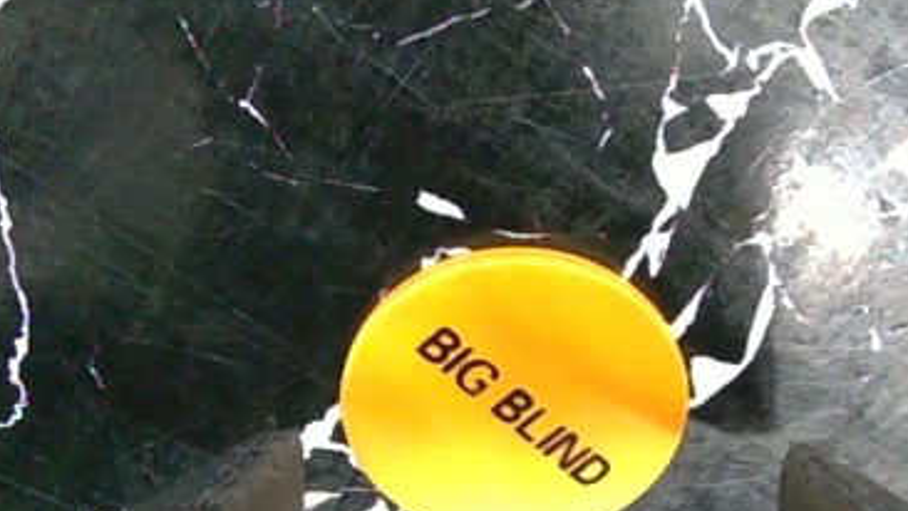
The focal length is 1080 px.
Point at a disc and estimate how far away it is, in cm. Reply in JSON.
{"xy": [514, 393], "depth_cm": 14.7}
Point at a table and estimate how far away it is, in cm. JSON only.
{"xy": [140, 53], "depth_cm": 12.4}
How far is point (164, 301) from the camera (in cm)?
14.1
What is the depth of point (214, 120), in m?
0.128
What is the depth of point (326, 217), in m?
0.136
